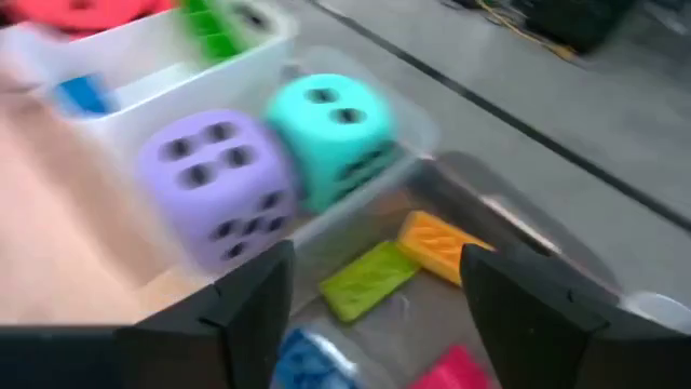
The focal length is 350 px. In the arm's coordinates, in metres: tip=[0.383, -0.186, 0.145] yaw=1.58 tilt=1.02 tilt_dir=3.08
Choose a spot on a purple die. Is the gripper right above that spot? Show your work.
Purple die: at (214, 171)
Going straight down, the gripper lands at: (340, 356)
Gap right in the picture ≈ -0.082 m
Gap up in the picture ≈ 0.088 m
Picture right, in the arm's axes = (cos(yaw), sin(yaw)) = (cos(1.58), sin(1.58)) = (-0.009, 1.000)
Picture up, in the arm's axes = (-sin(yaw), cos(yaw)) = (-1.000, -0.009)
Move = gap right · picture right + gap up · picture up = -0.082 · (-0.009, 1.000) + 0.088 · (-1.000, -0.009) = (-0.087, -0.083) m
Target = tip + move = (0.383, -0.186) + (-0.087, -0.083) = (0.296, -0.269) m
Length of the move = √((-0.087)² + (-0.083)²) = 0.120 m
Lined up (within 0.02 m)? 0.120 ≥ 0.02, so no
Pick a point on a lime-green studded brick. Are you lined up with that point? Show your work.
Lime-green studded brick: at (382, 269)
Going straight down, the gripper lands at: (340, 356)
Gap right in the picture ≈ 0.032 m
Gap up in the picture ≈ 0.064 m
Picture right, in the arm's axes = (cos(yaw), sin(yaw)) = (cos(1.58), sin(1.58)) = (-0.009, 1.000)
Picture up, in the arm's axes = (-sin(yaw), cos(yaw)) = (-1.000, -0.009)
Move = gap right · picture right + gap up · picture up = 0.032 · (-0.009, 1.000) + 0.064 · (-1.000, -0.009) = (-0.064, 0.031) m
Target = tip + move = (0.383, -0.186) + (-0.064, 0.031) = (0.319, -0.155) m
Length of the move = √((-0.064)² + 0.031²) = 0.071 m
Lined up (within 0.02 m)? 0.071 ≥ 0.02, so no
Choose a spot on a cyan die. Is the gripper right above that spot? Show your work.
Cyan die: at (329, 115)
Going straight down, the gripper lands at: (340, 356)
Gap right in the picture ≈ -0.015 m
Gap up in the picture ≈ 0.142 m
Picture right, in the arm's axes = (cos(yaw), sin(yaw)) = (cos(1.58), sin(1.58)) = (-0.009, 1.000)
Picture up, in the arm's axes = (-sin(yaw), cos(yaw)) = (-1.000, -0.009)
Move = gap right · picture right + gap up · picture up = -0.015 · (-0.009, 1.000) + 0.142 · (-1.000, -0.009) = (-0.142, -0.016) m
Target = tip + move = (0.383, -0.186) + (-0.142, -0.016) = (0.241, -0.202) m
Length of the move = √((-0.142)² + (-0.016)²) = 0.143 m
Lined up (within 0.02 m)? 0.143 ≥ 0.02, so no
